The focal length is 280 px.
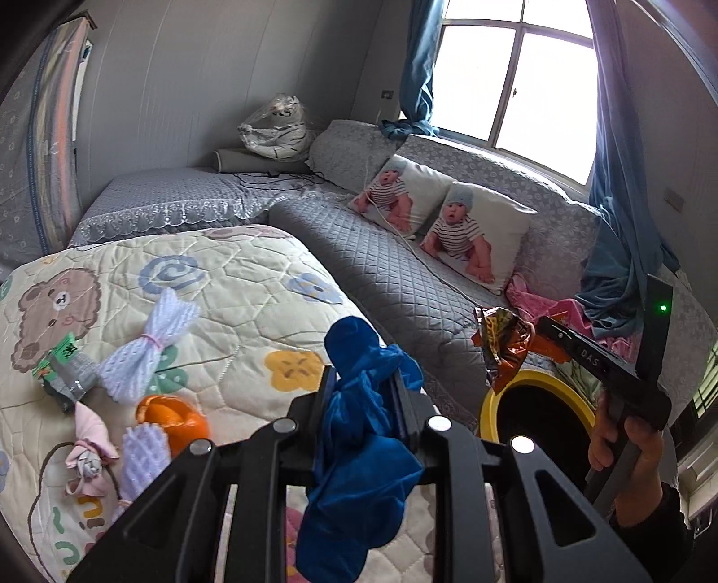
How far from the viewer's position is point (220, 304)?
32.2 cm

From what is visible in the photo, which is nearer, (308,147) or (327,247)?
(327,247)

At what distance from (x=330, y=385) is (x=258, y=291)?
29.8 cm

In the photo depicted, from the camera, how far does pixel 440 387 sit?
2.085 ft

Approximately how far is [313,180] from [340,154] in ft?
0.846

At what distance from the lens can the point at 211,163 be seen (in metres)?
1.614

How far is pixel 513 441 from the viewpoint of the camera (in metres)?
0.064

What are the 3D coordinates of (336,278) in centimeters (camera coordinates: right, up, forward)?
(-7.1, 8.2, 85.0)

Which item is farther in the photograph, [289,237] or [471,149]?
[471,149]

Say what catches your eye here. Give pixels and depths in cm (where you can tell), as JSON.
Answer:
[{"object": "cartoon quilt", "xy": [225, 292], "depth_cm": 34.4}, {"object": "pink tissue", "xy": [90, 453]}, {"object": "green wrapper", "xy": [63, 372]}, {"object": "crumpled blue glove", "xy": [359, 449], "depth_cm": 7.7}]

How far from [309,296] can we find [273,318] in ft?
0.229

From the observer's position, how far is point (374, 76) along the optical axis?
1.746 m

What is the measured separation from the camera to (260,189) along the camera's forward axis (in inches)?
50.16

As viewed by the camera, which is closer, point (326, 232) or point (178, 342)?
point (178, 342)

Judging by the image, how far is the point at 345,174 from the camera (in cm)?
164.1

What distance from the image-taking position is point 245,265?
402mm

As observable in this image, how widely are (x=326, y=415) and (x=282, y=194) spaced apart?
1372 millimetres

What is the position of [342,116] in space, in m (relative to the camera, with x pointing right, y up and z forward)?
(-0.150, 1.684, 2.046)
